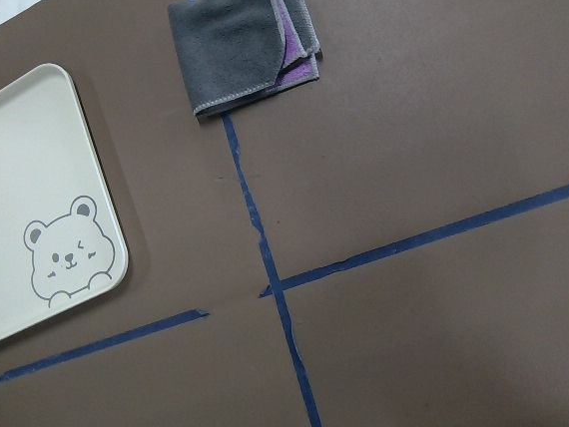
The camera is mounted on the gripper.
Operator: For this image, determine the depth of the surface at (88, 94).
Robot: ~20.3 inches
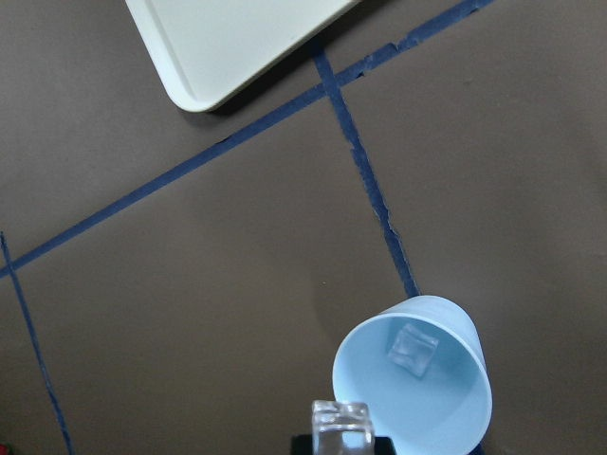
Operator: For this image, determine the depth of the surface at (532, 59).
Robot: ~9.9 inches
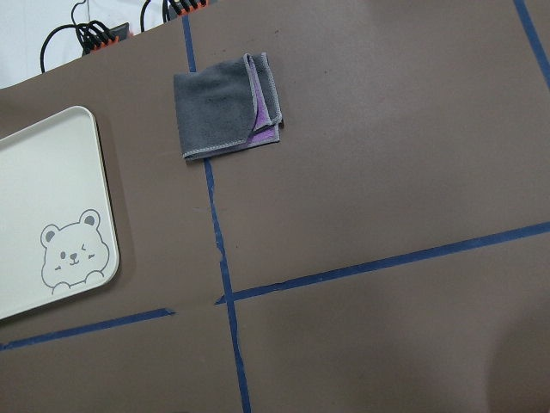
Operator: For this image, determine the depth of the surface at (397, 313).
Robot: ~16.6 inches
